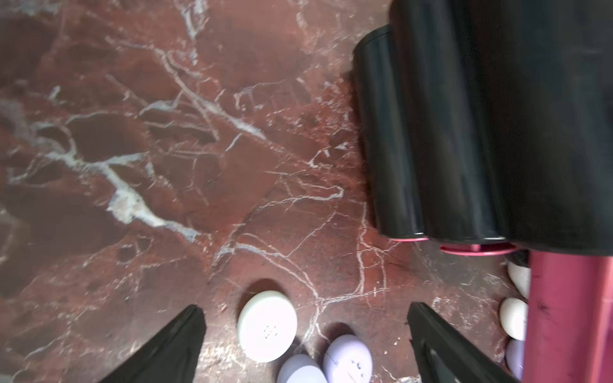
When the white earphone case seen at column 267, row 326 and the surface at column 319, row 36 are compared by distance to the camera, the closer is the white earphone case seen at column 267, row 326.
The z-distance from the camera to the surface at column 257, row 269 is 196 millimeters.
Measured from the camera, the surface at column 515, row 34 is 114 millimeters away.
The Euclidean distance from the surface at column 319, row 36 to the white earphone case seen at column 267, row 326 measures 288 millimeters.
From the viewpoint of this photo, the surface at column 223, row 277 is 185 millimeters away.
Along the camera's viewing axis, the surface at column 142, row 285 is 163 millimeters out.
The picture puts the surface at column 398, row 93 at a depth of 197 millimeters.
